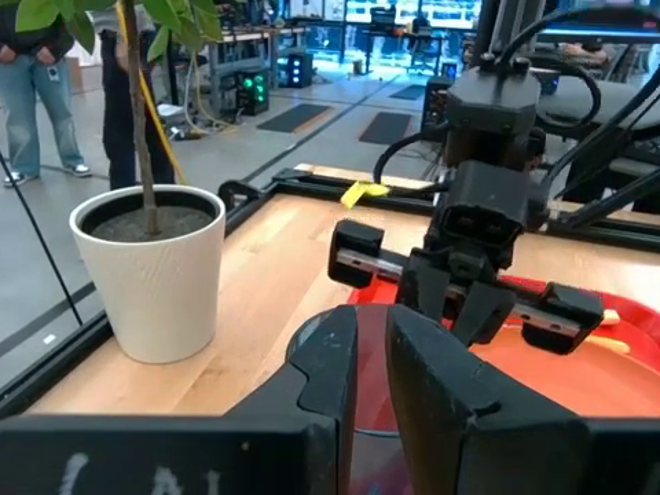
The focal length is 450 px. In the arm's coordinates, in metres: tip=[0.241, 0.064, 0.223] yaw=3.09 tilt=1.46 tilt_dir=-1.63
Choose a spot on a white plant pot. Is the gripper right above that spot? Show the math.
White plant pot: pixel (151, 272)
Spot straight below the gripper: below the picture
Offset right in the picture ≈ -0.151 m
Offset up in the picture ≈ 0.229 m
Picture right, in the arm's axes = (cos(yaw), sin(yaw)) = (cos(3.09), sin(3.09)) = (-0.999, 0.052)
Picture up, in the arm's axes = (-sin(yaw), cos(yaw)) = (-0.052, -0.999)
Move = offset right × picture right + offset up × picture up = -0.151 × (-0.999, 0.052) + 0.229 × (-0.052, -0.999) = (0.139, -0.237) m
Goal = tip + move = (0.241, 0.064) + (0.139, -0.237) = (0.380, -0.173) m
Length of the move = √(0.139² + (-0.237)²) = 0.275 m
Lined up (within 0.02 m)? 0.275 ≥ 0.02, so no
